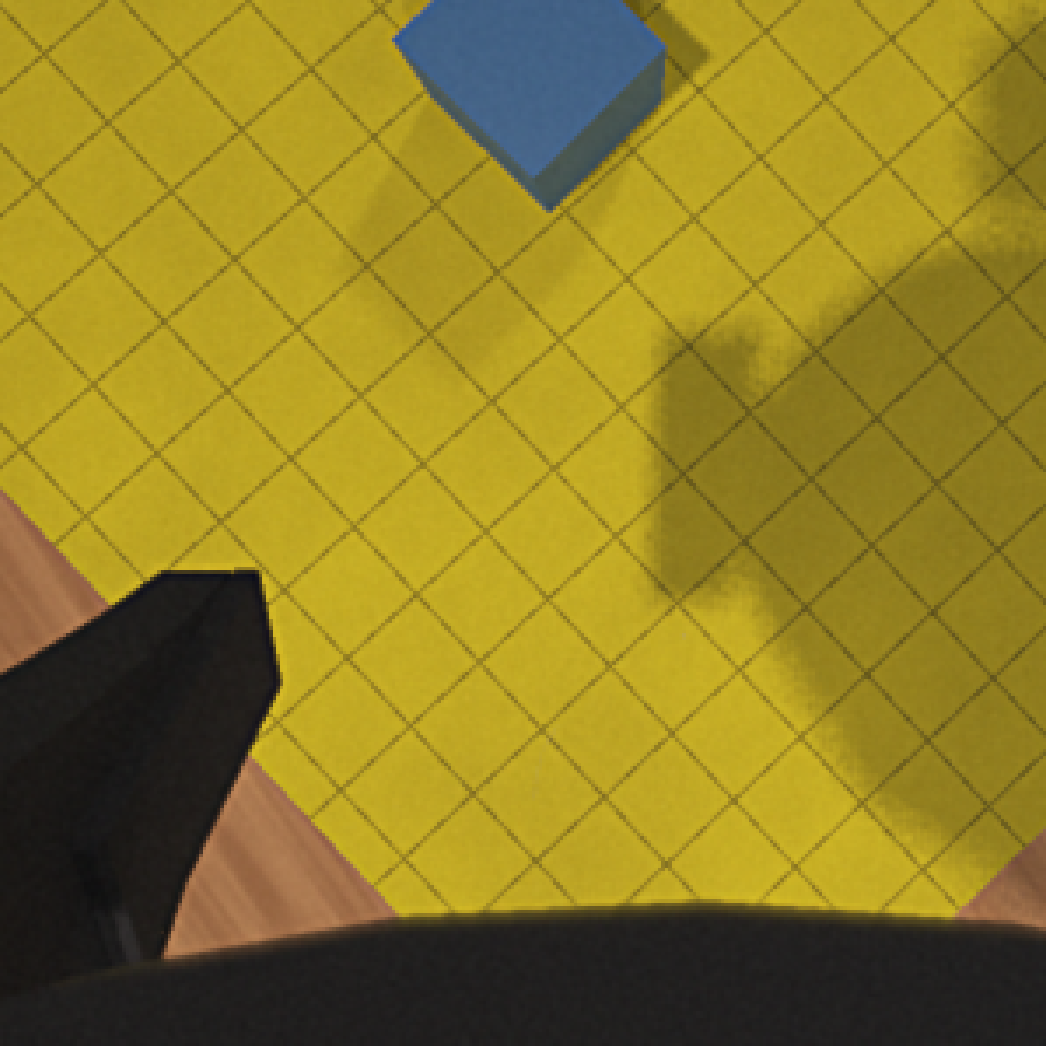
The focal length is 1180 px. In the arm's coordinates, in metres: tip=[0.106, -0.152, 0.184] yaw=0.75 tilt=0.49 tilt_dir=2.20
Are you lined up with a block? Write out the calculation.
Block: pixel (536, 61)
Spot straight below the gripper: (663, 488)
Offset right in the picture: about -0.023 m
Offset up in the picture: about 0.075 m
Picture right, in the arm's axes = (cos(yaw), sin(yaw)) = (cos(0.75), sin(0.75)) = (0.732, 0.682)
Picture up, in the arm's axes = (-sin(yaw), cos(yaw)) = (-0.682, 0.732)
Move = offset right * picture right + offset up * picture up = -0.023 * (0.732, 0.682) + 0.075 * (-0.682, 0.732) = (-0.068, 0.039) m
Goal = tip + move = (0.106, -0.152) + (-0.068, 0.039) = (0.038, -0.113) m
Distance to move = sqrt((-0.068)^2 + 0.039^2) = 0.078 m
Lined up (within 0.02 m)? 0.078 >= 0.02, so no
